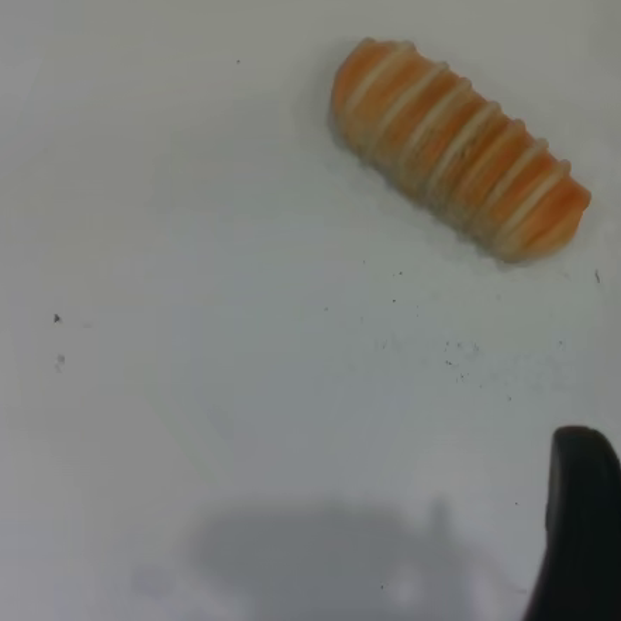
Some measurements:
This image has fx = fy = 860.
What's the overall length of the long bread, in cm? Return JSON.

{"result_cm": 14.4}

Is the long bread's width bigger than 10 cm? Return JSON.

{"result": false}

what is distance of the long bread to the camera
I need it in cm. Return JSON.

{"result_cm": 41.6}

If you stretched a string from the bare desk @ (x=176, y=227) straight to the long bread @ (x=459, y=149), how long would it be, in cm? Return JSON.

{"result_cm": 14.8}

